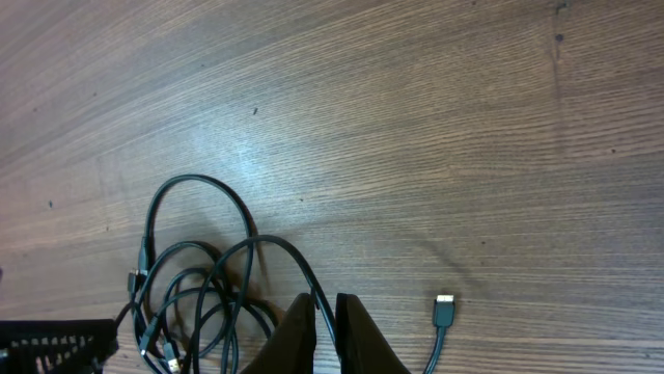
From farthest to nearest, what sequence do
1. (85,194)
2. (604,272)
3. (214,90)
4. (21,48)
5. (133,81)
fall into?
(21,48), (85,194), (133,81), (214,90), (604,272)

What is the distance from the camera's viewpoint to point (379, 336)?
0.07m

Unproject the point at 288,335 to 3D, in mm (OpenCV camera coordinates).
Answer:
(-8, 30, 68)

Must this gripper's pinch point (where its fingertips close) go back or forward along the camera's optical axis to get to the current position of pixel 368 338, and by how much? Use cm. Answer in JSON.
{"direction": "back", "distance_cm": 2.8}

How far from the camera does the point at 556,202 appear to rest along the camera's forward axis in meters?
0.23

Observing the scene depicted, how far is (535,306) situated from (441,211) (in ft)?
0.30

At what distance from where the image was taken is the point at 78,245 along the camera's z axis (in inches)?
17.24

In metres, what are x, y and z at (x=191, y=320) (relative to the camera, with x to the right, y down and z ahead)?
(-0.150, 0.147, 0.366)

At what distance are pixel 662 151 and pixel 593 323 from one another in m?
0.12

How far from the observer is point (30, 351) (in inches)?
9.44

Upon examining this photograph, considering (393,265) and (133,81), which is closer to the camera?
(393,265)

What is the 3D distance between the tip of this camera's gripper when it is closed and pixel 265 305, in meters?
0.25

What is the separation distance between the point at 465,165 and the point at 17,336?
0.33 metres

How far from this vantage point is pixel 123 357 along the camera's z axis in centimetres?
41.5

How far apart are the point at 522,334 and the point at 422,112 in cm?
17.8

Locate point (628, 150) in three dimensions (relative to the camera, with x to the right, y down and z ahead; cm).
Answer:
(19.0, -2.3, 21.1)

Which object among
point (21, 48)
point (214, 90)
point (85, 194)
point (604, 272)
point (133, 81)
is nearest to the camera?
point (604, 272)

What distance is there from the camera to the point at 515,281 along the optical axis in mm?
241

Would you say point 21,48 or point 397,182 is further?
point 21,48

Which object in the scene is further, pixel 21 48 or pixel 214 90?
pixel 21 48

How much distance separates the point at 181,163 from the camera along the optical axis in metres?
0.36

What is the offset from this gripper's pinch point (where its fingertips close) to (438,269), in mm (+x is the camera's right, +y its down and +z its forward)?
(86, 30, 167)

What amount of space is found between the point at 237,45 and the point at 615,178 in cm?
32.1

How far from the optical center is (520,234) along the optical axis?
23.8 cm

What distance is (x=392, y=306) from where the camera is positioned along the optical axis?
277 millimetres

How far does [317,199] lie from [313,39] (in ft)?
0.46

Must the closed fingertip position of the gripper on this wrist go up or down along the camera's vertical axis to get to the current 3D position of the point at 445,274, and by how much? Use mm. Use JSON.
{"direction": "down", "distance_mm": 34}
